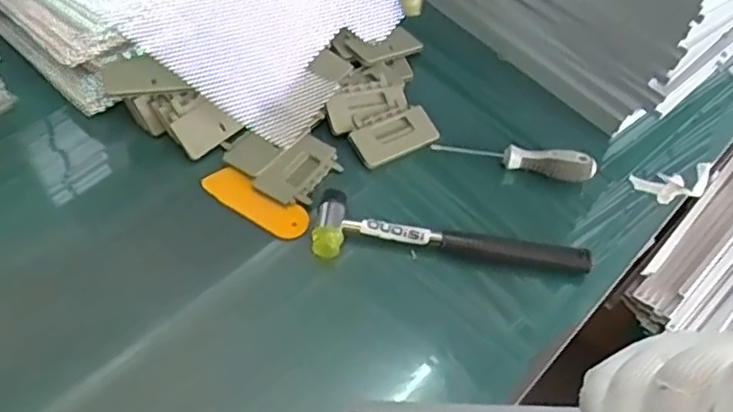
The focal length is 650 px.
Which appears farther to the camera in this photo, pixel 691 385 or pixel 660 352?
pixel 660 352

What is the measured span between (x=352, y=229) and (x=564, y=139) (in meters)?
0.31

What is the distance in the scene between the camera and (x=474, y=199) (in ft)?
2.92

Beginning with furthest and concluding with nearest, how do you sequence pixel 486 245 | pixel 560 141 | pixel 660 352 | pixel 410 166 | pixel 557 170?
pixel 410 166 → pixel 560 141 → pixel 557 170 → pixel 486 245 → pixel 660 352

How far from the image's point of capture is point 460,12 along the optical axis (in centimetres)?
76.2

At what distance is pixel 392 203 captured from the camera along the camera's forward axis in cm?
100.6

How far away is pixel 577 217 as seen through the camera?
77.9cm

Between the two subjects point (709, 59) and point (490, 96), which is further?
point (490, 96)

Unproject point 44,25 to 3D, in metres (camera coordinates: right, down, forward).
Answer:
(-0.300, -0.168, 0.602)

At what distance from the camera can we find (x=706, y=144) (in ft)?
3.35

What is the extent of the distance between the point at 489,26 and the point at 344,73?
19.1cm

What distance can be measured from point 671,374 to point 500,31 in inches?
21.99

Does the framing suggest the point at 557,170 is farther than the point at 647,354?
Yes

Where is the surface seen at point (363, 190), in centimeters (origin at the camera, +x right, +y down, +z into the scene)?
(-0.5, -2.5, 103.3)

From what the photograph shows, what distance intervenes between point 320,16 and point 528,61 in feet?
0.78

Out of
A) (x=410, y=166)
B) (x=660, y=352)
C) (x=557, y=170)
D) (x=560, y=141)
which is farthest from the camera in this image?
(x=410, y=166)

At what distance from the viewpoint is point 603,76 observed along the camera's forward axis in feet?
2.14

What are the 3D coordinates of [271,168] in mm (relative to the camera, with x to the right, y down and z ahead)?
(-88, -35, 595)

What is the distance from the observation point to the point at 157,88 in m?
0.60

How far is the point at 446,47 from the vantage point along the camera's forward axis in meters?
0.81

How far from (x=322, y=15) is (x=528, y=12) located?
0.716 feet

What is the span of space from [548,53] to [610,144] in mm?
117

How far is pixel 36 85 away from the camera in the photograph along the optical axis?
65.7 centimetres
